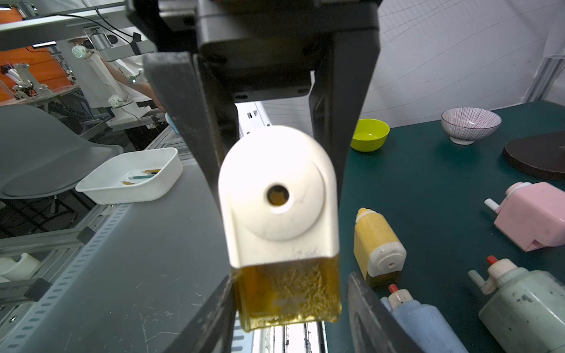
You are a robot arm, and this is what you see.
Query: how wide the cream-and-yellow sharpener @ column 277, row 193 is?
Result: 4.4 cm
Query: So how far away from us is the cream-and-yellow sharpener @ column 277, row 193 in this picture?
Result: 7.4 cm
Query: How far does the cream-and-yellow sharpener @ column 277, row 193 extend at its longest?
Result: 7.8 cm
